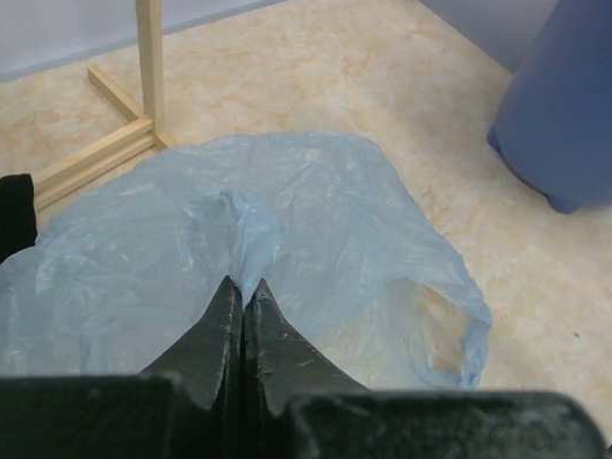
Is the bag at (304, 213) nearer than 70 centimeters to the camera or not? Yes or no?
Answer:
yes
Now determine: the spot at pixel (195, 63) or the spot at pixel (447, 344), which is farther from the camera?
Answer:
spot at pixel (195, 63)
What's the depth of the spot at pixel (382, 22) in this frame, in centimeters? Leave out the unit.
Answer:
82.0
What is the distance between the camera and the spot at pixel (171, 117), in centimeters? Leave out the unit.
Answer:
61.2
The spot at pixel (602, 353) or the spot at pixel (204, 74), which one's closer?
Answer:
spot at pixel (602, 353)
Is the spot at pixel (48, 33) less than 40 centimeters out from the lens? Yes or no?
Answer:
no
